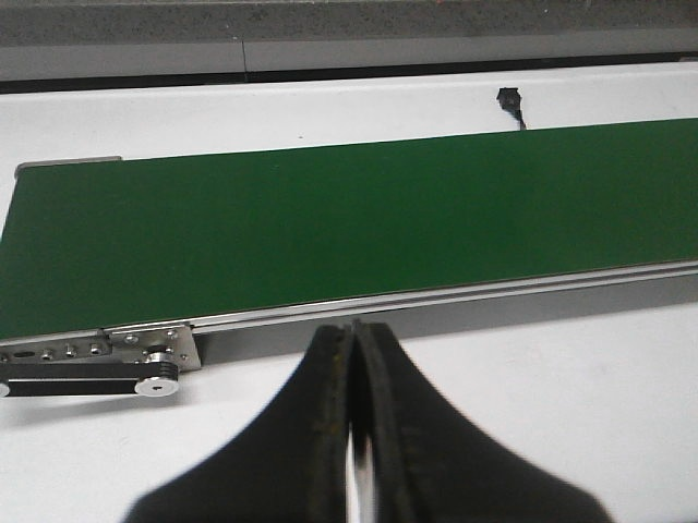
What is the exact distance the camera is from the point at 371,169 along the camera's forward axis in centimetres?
43.3

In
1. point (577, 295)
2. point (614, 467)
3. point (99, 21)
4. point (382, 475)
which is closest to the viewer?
point (382, 475)

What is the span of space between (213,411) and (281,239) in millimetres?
130

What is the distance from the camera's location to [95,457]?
1.160 ft

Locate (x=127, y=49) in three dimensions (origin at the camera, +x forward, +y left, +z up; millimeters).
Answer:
(547, 226, 191)

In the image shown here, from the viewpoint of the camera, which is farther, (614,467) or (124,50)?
(124,50)

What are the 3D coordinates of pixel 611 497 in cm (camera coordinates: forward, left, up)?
(35.8, -17.4, -17.3)

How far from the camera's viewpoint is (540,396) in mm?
398

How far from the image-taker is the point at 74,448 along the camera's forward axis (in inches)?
14.01

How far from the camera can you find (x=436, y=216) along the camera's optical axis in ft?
1.338

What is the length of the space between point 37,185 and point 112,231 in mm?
76

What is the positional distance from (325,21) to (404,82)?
0.389 feet

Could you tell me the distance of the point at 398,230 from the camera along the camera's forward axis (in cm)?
39.7

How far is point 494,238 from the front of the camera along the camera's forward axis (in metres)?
0.397

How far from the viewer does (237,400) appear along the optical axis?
0.383 metres

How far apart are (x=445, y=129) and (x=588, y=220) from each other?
0.677 ft

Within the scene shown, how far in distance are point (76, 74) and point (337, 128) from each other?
0.916 feet

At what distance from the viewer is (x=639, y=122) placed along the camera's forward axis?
485 mm

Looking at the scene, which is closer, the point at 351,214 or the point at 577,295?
the point at 351,214

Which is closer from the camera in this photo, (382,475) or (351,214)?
(382,475)

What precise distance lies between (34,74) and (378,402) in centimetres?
61.1

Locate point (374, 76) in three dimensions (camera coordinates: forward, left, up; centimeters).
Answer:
(62.1, -2.9, 18.6)

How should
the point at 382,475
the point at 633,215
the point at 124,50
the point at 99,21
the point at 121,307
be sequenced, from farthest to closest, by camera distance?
the point at 124,50
the point at 99,21
the point at 633,215
the point at 121,307
the point at 382,475
